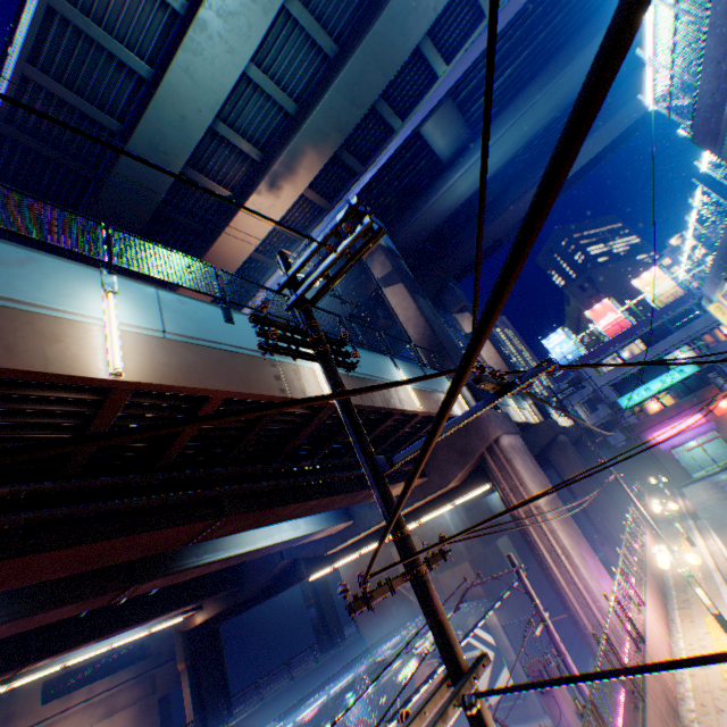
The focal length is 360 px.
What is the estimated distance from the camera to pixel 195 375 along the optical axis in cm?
712

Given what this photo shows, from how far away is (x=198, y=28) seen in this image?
13.0 m

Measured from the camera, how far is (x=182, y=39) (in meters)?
13.2

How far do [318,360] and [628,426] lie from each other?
151 feet

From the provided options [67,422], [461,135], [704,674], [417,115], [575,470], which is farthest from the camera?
[575,470]

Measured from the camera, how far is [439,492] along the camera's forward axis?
18.5 metres

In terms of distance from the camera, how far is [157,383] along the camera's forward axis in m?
6.40

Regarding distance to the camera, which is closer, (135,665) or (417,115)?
(417,115)

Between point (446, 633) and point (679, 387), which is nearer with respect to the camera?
point (446, 633)

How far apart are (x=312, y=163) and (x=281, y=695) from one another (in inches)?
1273

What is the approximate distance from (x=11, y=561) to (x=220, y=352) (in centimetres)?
511

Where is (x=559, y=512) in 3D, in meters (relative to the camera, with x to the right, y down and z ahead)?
(8.81, 6.72, 16.34)

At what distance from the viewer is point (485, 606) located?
25172 millimetres

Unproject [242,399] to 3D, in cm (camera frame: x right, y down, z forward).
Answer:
(-281, 83, 845)

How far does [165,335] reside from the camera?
282 inches

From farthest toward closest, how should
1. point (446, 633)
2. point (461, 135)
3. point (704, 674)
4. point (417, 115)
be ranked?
point (461, 135), point (417, 115), point (704, 674), point (446, 633)

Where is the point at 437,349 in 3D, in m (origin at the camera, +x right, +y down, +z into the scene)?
(4.01, -0.77, 19.59)

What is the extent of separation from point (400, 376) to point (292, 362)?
575 centimetres

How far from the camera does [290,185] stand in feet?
62.9

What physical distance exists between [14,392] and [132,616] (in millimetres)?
21162

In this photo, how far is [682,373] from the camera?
37.8m

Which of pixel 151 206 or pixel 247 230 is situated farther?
pixel 247 230

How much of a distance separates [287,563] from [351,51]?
2892 cm
